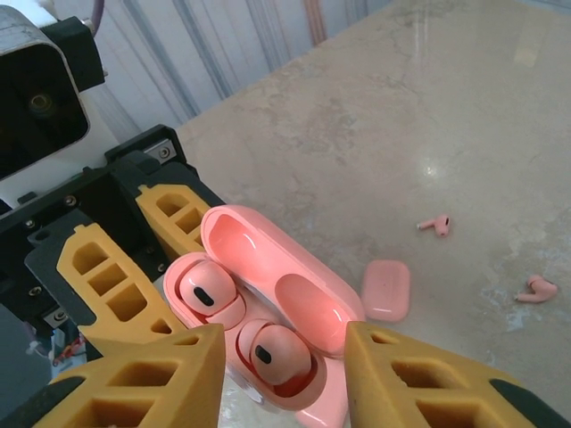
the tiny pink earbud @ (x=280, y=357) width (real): 16 mm
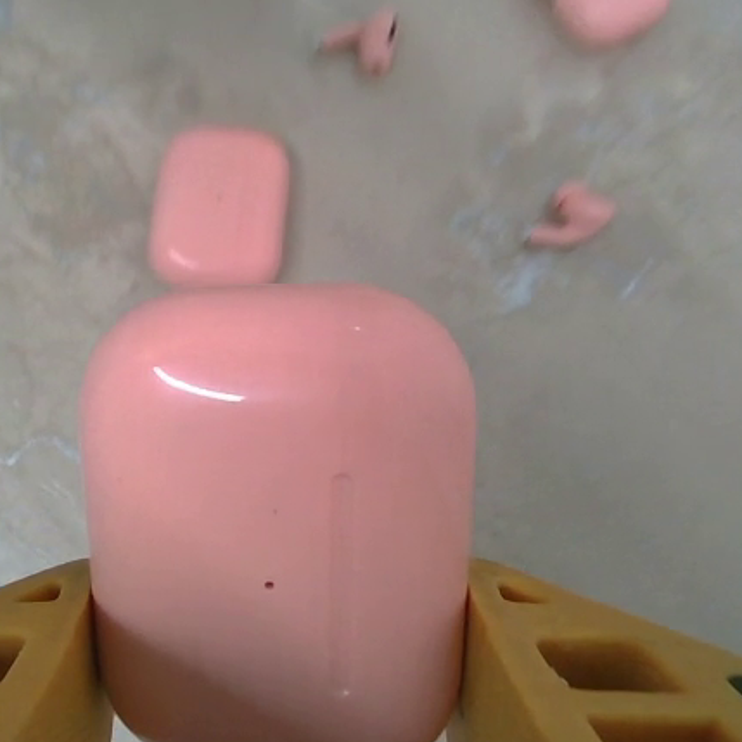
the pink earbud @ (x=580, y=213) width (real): 19 mm
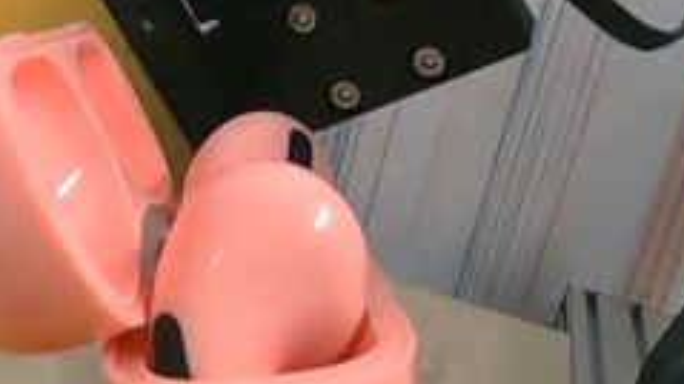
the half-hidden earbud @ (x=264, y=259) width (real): 14 mm
